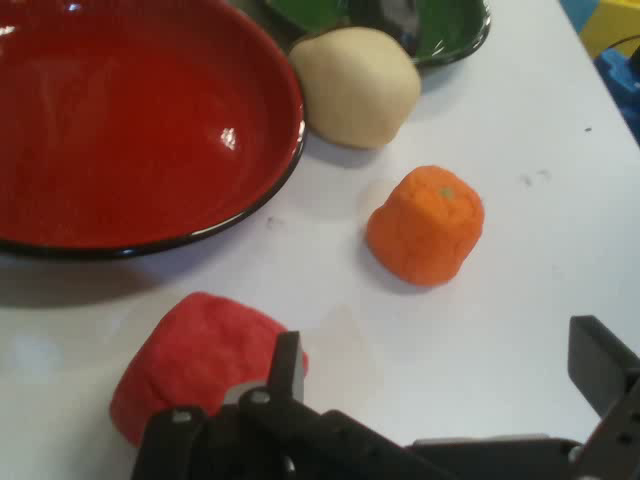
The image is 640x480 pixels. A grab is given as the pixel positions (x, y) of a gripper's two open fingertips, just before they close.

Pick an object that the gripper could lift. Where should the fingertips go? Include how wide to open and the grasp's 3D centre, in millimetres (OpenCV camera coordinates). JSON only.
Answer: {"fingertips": [[366, 194], [480, 272]], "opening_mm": 80, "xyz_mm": [60, -4, 356]}

